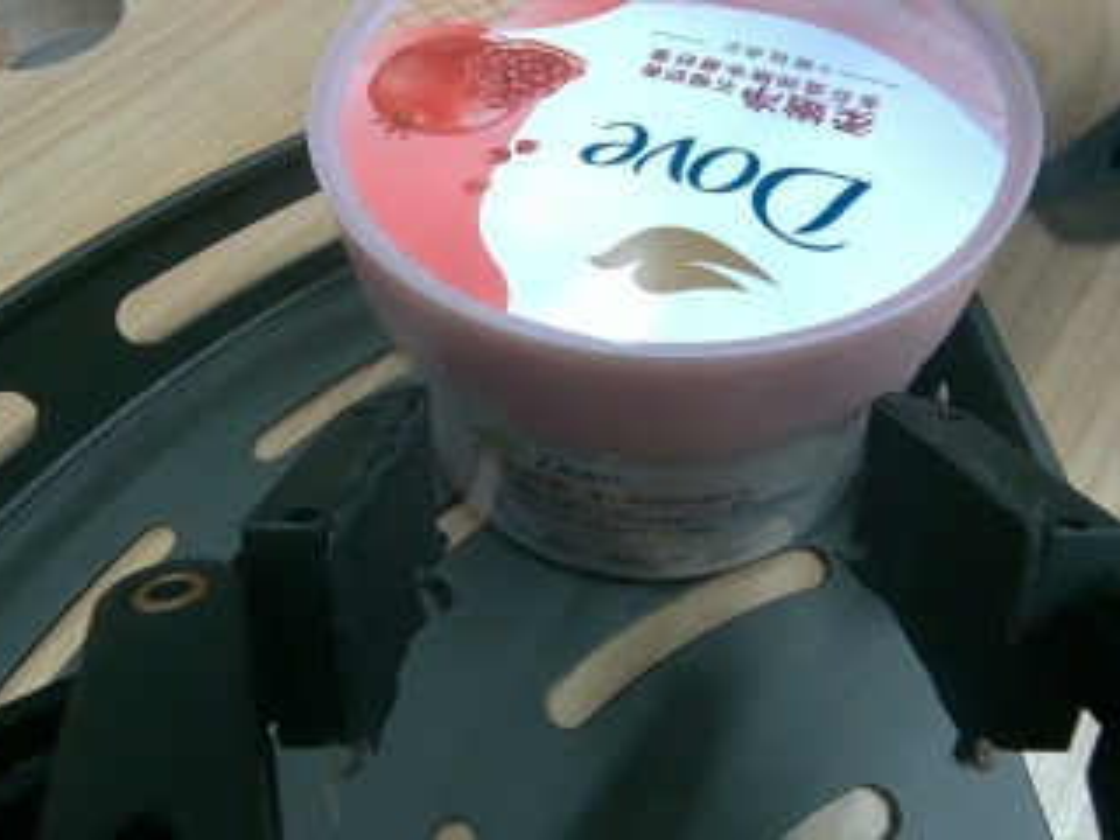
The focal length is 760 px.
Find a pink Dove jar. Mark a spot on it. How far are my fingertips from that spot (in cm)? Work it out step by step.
Where the fingertips would meet: pixel (642, 470), depth ≈ 11.4 cm
Pink Dove jar: pixel (677, 201), depth ≈ 7.7 cm
Forward = object depth - fingertip depth = 7.7 - 11.4 = -3.7 cm
Right of the fingertips ≈ 0.1 cm
Down from the fingertips ≈ -3.0 cm
Straight-line distance = sqrt(forward^2 + right^2 + down^2) = sqrt((-3.7)^2 + 0.1^2 + (-3.0)^2) = 4.8 cm
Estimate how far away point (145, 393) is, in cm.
15.7
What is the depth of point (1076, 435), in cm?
15.6
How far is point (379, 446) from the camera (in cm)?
8.1
